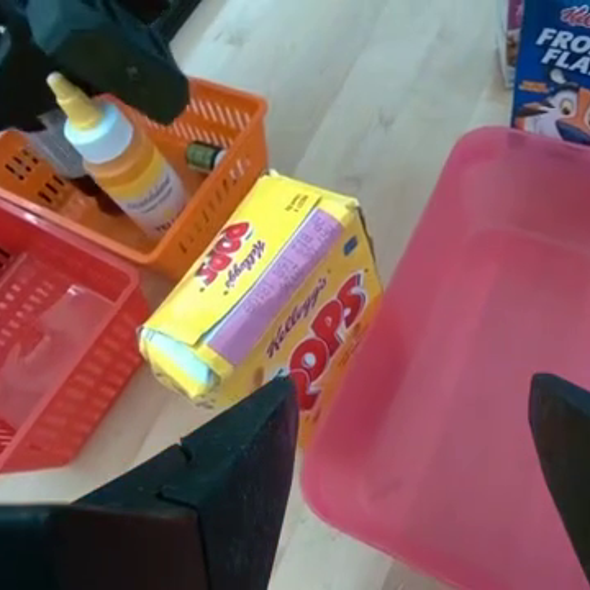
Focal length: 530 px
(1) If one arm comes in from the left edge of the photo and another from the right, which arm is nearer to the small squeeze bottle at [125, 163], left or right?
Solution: left
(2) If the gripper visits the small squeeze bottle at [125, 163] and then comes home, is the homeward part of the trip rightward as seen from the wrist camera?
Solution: yes
